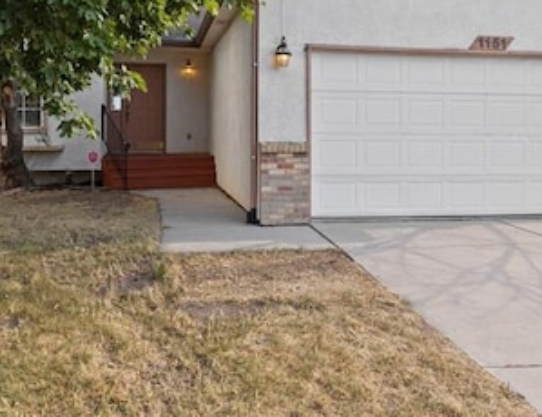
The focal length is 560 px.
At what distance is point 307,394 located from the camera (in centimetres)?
317

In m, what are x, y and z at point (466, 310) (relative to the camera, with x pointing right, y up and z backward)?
(1.40, -0.73, -4.75)

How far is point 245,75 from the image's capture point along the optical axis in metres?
8.39

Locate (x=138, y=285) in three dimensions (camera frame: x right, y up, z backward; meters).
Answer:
(-1.15, -0.66, -4.80)

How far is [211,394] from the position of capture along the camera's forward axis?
3.07 metres

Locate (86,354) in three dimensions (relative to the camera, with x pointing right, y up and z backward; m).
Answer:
(-1.12, -0.87, -3.35)

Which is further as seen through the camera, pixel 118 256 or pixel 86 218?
pixel 86 218

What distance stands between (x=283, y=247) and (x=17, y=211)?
4.17 meters

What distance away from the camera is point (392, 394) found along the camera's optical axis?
3.29 meters

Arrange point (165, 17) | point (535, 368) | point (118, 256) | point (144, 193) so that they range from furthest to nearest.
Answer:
point (144, 193), point (118, 256), point (165, 17), point (535, 368)

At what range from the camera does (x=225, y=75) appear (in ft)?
34.6

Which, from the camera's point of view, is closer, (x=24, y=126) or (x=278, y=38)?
(x=278, y=38)

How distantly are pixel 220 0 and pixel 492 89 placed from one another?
5.02 m

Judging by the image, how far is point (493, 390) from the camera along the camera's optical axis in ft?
11.4

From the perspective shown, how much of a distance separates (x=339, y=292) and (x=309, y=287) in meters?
0.26

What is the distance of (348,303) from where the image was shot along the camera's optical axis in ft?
15.3

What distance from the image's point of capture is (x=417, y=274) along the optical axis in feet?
18.5

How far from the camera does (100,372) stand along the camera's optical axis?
3.16 metres

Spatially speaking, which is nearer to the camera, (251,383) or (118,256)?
(251,383)

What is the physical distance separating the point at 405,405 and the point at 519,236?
16.0 feet

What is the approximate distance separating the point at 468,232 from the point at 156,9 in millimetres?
4925

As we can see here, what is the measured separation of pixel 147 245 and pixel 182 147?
299 inches

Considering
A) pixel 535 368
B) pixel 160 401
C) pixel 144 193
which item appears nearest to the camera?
pixel 160 401
